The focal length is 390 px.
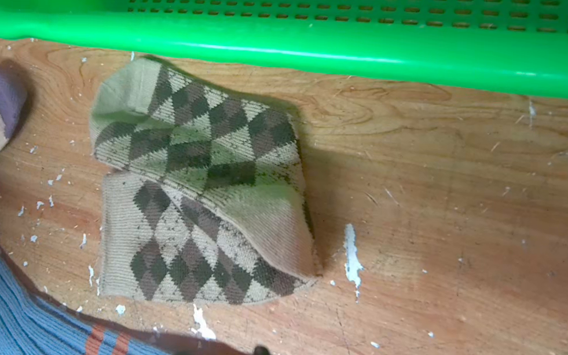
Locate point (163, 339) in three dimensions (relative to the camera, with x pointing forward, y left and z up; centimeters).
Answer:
(22.8, 7.3, -8.9)

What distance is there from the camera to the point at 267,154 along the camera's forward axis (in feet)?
0.697

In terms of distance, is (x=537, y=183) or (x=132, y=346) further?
(x=132, y=346)

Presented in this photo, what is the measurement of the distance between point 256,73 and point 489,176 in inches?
5.25

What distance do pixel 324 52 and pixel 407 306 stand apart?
12.7 cm

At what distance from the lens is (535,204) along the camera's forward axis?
0.641 feet

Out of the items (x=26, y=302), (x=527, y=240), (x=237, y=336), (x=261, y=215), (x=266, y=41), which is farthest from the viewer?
(x=26, y=302)

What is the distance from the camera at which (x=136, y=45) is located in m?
0.148

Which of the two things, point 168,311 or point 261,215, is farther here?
point 168,311

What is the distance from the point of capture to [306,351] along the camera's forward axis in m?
0.207

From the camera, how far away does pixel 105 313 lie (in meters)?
0.241

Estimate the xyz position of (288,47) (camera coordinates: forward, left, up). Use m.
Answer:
(0.128, -0.001, 0.040)

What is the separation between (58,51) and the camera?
11.23 inches

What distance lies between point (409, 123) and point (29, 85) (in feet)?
0.931

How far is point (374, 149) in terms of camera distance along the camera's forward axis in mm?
216

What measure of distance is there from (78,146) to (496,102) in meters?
0.259

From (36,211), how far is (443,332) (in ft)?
0.867

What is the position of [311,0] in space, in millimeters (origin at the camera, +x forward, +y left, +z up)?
(237, -15, 101)

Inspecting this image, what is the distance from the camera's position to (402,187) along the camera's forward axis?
0.686 ft

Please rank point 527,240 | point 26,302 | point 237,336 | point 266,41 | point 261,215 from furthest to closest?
point 26,302 → point 237,336 → point 527,240 → point 261,215 → point 266,41

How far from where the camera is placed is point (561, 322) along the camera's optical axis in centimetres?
18.6

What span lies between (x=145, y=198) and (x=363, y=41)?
172mm

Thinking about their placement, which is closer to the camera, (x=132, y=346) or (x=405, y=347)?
(x=405, y=347)
